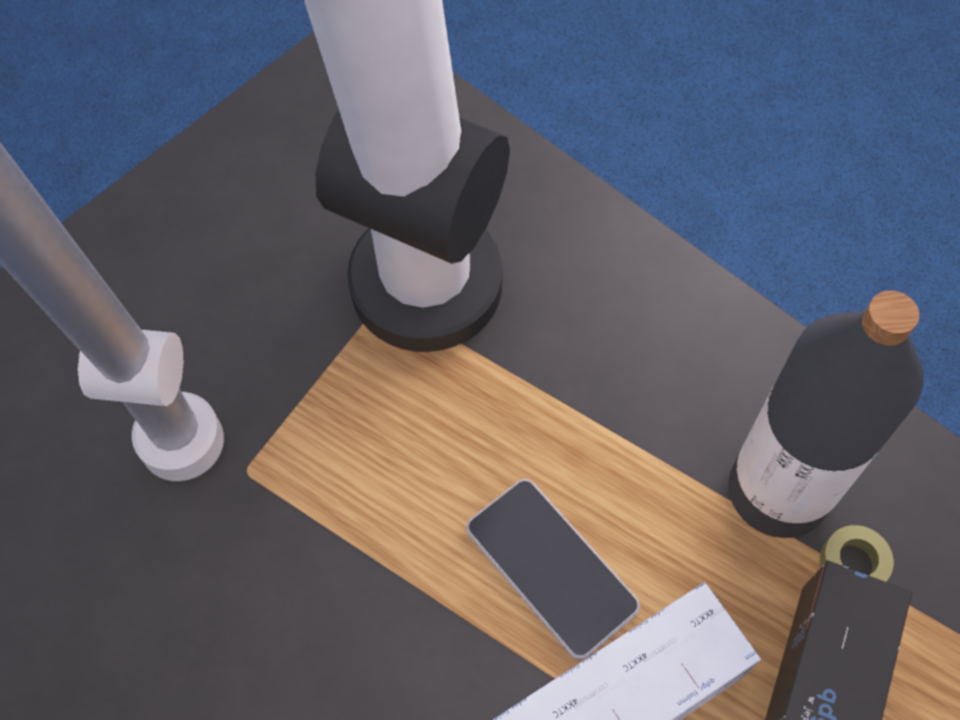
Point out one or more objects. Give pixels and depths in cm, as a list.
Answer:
- bottle [828,416]: 73.2 cm

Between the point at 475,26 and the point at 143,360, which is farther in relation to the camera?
the point at 475,26

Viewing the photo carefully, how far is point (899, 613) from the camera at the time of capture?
32.51 inches

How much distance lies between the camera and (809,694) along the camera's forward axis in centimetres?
80.0

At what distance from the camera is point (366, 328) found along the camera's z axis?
3.392ft

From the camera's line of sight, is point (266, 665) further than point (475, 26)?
No

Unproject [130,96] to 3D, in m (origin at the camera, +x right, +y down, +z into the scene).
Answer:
(-0.698, -0.526, 2.204)

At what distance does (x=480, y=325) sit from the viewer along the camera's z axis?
1.017m

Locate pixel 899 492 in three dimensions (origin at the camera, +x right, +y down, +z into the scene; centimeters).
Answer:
(36.2, 11.4, 95.4)

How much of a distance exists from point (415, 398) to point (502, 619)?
0.215 m

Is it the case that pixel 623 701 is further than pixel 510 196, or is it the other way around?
pixel 510 196

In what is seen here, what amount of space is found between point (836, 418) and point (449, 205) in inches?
12.55

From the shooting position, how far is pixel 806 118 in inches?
84.80

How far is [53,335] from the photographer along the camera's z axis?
103.6 cm

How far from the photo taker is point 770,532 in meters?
0.930

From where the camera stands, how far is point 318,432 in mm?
986

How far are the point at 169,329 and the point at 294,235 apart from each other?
0.151 meters

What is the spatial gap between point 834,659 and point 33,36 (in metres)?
2.085
